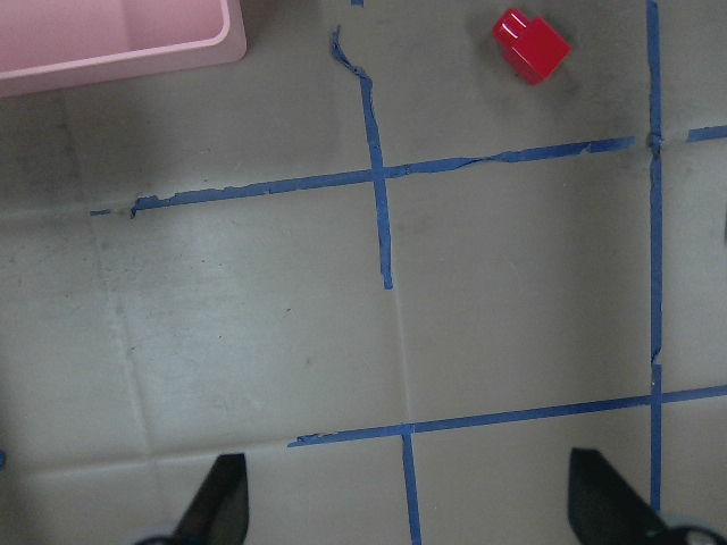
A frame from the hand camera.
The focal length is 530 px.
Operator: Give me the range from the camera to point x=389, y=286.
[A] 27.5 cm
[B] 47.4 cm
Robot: [B] 47.4 cm
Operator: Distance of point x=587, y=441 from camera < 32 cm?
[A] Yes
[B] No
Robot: [B] No
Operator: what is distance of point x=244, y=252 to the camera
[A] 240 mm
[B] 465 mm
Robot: [B] 465 mm
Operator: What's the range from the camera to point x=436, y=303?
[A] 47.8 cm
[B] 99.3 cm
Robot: [A] 47.8 cm
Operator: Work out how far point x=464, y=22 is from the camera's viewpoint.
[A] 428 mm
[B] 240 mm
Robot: [A] 428 mm
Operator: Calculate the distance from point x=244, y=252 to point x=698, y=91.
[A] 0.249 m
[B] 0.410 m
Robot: [B] 0.410 m
